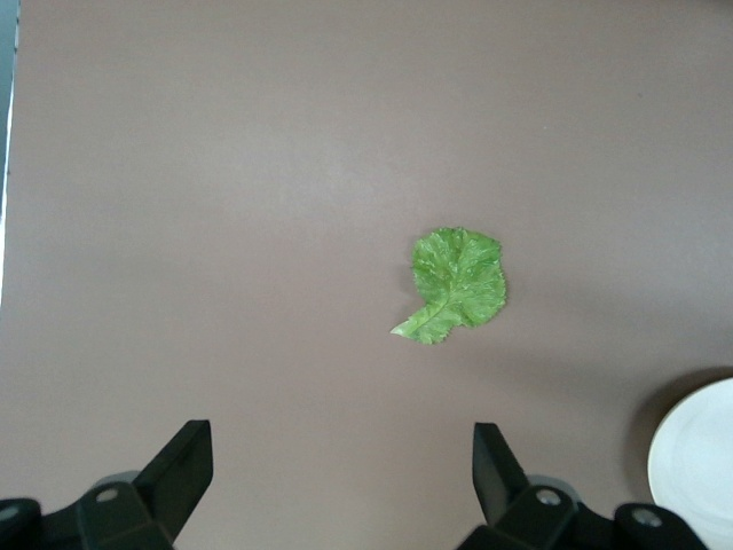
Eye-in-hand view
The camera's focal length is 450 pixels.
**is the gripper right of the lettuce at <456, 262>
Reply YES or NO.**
NO

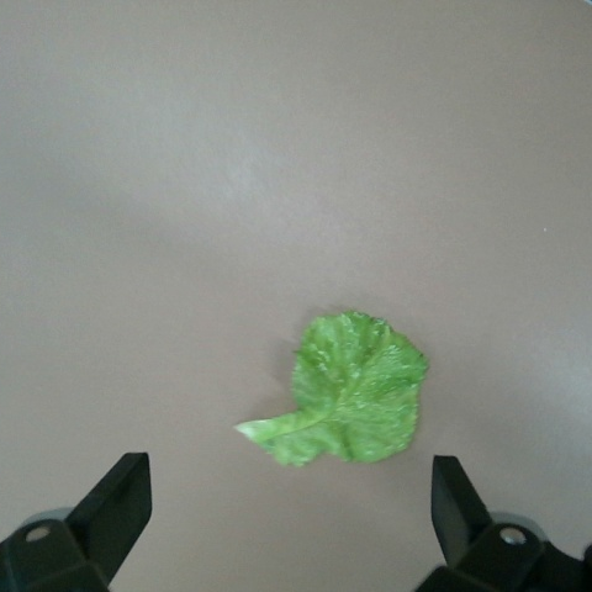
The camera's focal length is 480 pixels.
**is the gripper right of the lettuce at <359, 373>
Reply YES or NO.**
NO

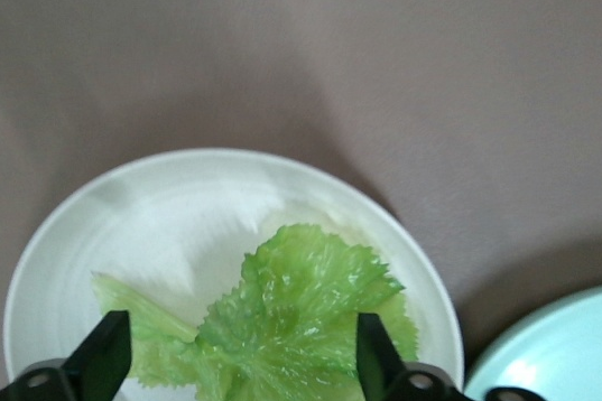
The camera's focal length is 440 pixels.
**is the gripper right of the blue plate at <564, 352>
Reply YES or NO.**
NO

